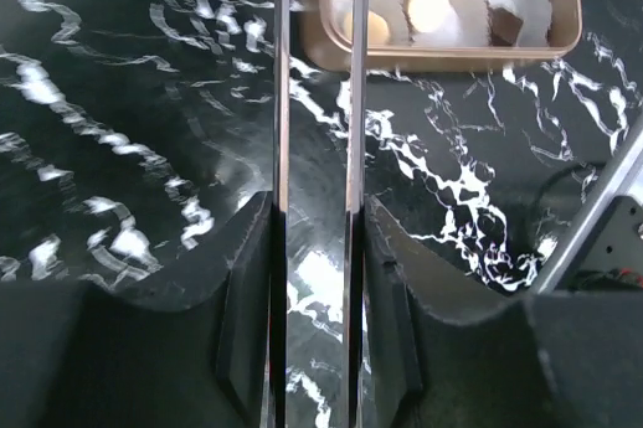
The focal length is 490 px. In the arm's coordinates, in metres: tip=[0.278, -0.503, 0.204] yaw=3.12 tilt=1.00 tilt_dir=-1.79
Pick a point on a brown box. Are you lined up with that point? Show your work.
Brown box: at (328, 49)
Going straight down, the gripper lands at: (241, 201)
Gap right in the picture ≈ 0.046 m
Gap up in the picture ≈ 0.095 m
Picture right, in the arm's axes = (cos(yaw), sin(yaw)) = (cos(3.12), sin(3.12)) = (-1.000, 0.022)
Picture up, in the arm's axes = (-sin(yaw), cos(yaw)) = (-0.022, -1.000)
Move = gap right * picture right + gap up * picture up = 0.046 * (-1.000, 0.022) + 0.095 * (-0.022, -1.000) = (-0.048, -0.094) m
New position = tip + move = (0.278, -0.503) + (-0.048, -0.094) = (0.230, -0.597) m
Length of the move = sqrt((-0.048)^2 + (-0.094)^2) = 0.106 m
Lined up (within 0.02 m)? 0.106 >= 0.02, so no
